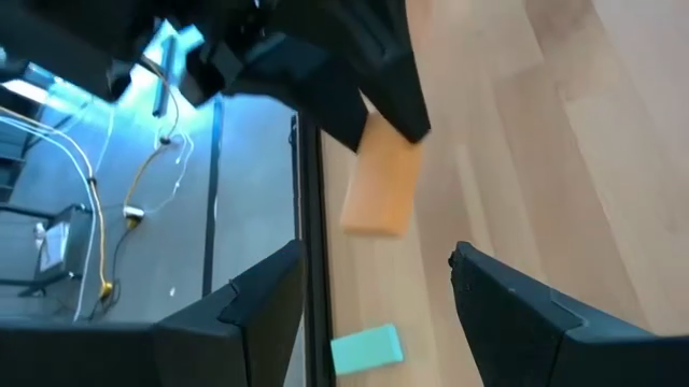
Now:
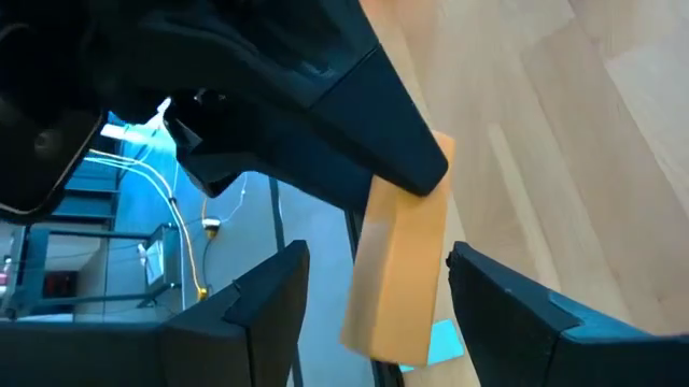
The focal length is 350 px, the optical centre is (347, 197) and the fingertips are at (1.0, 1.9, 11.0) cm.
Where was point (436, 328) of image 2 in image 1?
[379, 331]
